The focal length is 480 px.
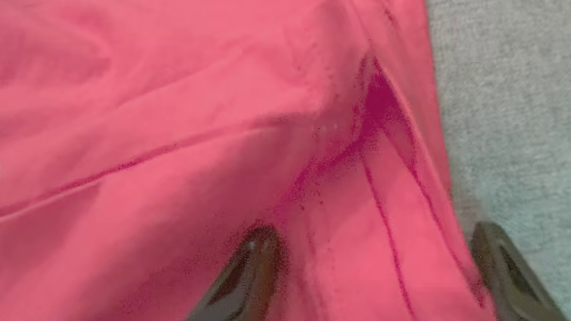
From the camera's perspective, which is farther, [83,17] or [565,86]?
[83,17]

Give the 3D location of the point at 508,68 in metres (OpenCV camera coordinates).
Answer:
(0.054, -0.023, 0.112)

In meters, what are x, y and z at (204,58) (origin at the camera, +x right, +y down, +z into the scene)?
(-0.023, -0.030, 0.152)

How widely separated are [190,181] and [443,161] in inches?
2.07

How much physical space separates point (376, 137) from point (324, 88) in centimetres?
1.7

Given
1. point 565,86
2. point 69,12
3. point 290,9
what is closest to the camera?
point 565,86

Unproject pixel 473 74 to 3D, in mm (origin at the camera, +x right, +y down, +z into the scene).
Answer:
(47, -22, 115)

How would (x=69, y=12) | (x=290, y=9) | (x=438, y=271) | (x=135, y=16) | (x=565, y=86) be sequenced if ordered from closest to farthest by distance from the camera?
(x=438, y=271), (x=565, y=86), (x=290, y=9), (x=135, y=16), (x=69, y=12)

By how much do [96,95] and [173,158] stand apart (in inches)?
2.92

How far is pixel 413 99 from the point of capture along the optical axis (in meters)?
0.104

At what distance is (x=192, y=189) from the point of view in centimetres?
9.9

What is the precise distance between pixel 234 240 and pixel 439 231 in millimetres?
45

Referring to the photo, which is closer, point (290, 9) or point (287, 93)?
point (287, 93)

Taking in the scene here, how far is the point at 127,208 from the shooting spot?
10.2 centimetres

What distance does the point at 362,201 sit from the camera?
100 mm

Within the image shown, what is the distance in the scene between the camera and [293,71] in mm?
108

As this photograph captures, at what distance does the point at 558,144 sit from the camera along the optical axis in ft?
0.312

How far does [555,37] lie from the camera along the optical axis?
0.369ft

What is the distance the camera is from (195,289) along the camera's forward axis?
10.6 centimetres

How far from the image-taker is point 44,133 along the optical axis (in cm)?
16.3

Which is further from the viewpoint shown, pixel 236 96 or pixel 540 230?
pixel 236 96

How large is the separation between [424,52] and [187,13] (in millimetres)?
93
